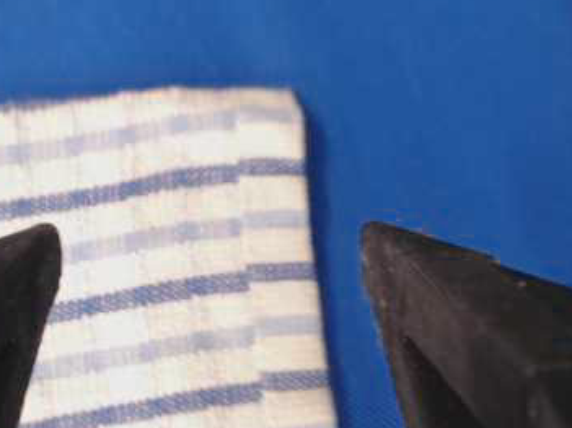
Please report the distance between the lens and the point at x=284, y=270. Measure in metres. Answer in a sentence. The z-distance from the camera to the point at x=284, y=270 is 0.260 m.
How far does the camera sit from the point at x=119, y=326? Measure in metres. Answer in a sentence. The estimated depth of the point at x=119, y=326 from the camera is 0.248 m.
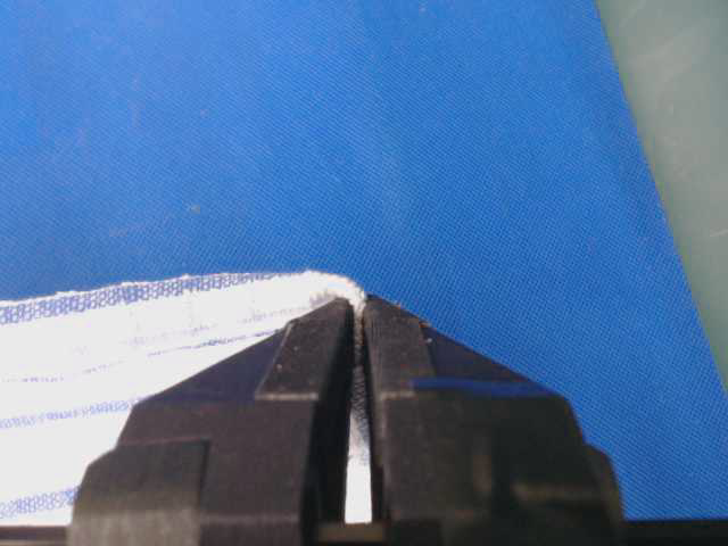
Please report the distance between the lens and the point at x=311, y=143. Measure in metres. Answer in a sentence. The z-distance from the camera to the point at x=311, y=143 is 0.255 m.
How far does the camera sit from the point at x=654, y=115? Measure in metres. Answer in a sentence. The estimated depth of the point at x=654, y=115 from the camera is 0.278 m.
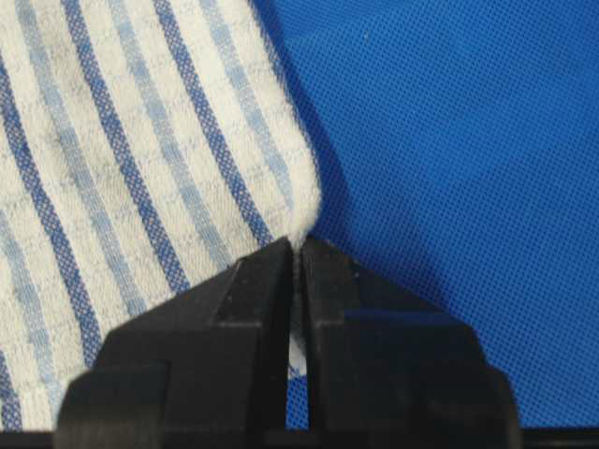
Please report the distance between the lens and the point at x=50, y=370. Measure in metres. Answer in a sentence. The z-distance from the camera to the point at x=50, y=370 is 0.166 m.
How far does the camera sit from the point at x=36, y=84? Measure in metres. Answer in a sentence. The estimated depth of the point at x=36, y=84 from the camera is 0.175 m.
